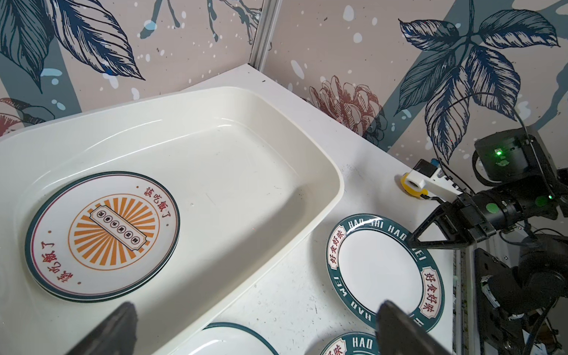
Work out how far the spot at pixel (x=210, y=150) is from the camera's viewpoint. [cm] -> 49.5cm
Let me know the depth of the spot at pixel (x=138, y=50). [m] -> 0.458m
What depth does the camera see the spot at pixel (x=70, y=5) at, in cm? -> 32.5cm
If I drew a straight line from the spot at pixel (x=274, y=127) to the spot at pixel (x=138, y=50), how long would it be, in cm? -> 30.9cm
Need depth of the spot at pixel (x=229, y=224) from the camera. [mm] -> 410mm
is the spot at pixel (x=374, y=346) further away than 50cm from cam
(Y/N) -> N
